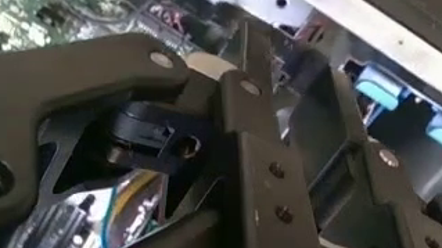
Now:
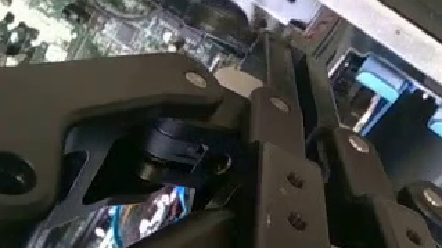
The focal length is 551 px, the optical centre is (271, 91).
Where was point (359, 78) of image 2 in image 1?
[359, 86]
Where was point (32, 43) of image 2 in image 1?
[2, 48]
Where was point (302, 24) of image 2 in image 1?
[292, 28]
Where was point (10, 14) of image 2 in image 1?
out of view
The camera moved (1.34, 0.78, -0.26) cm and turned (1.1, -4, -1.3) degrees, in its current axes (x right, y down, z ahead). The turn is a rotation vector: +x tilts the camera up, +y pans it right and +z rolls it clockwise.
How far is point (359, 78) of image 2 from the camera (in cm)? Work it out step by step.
Same point in image 1: (359, 86)
Lens distortion: small
Corrected for the turn = (359, 86) rotated by (-1.1, 4, 1.3) degrees = (399, 99)
Disparity in x = 399 − 359 = 40 px
Pixels from centre = 399 − 271 = 128 px
Depth = (focal length × move right − pixels from centre × move ahead) ÷ disparity = (551 × 1.34 − 128 × (-0.26)) ÷ 40 = (738.34 − (-33.28)) ÷ 40 = 771.62 ÷ 40 = 19.3 cm
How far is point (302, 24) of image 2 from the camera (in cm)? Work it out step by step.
Same point in image 1: (292, 28)
Lens distortion: small
Corrected for the turn = (292, 28) rotated by (-1.1, 4, 1.3) degrees = (332, 39)
Disparity in x = 332 − 302 = 30 px
Pixels from centre = 332 − 271 = 61 px
Depth = (focal length × move right − pixels from centre × move ahead) ÷ disparity = (551 × 1.34 − 61 × (-0.26)) ÷ 30 = (738.34 − (-15.86)) ÷ 30 = 754.2 ÷ 30 = 25.1 cm
